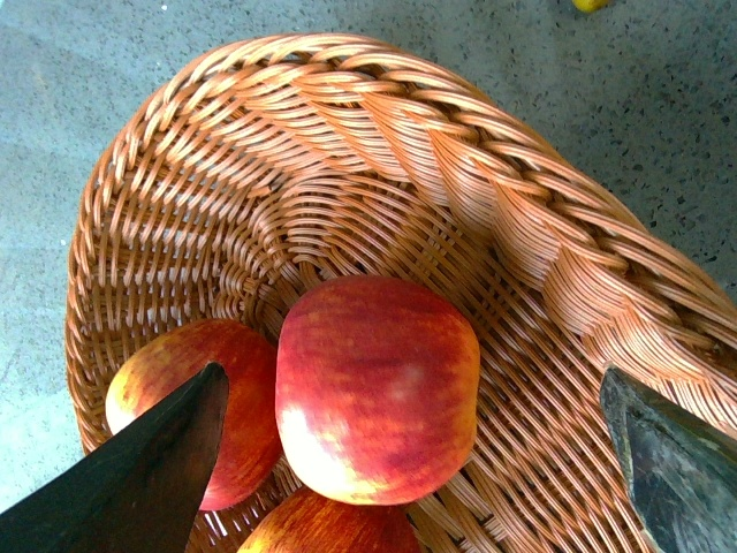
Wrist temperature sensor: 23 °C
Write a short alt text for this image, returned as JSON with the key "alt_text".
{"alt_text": "Looking down between two dark gripper fingers at red and yellow apples in a wicker basket on a speckled grey surface"}
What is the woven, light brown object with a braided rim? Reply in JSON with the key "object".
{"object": "wicker basket"}
In this photo, does the top apple near x=379, y=386 lie less than 20 cm from the point the shot was taken from? Write 1 for yes and 0 for no.
1
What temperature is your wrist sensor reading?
23 °C
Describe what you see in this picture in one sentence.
A woven basket holding three red and yellow apples sits on a speckled grey surface, with my two dark gripper fingers reaching in from the lower edges of the view.
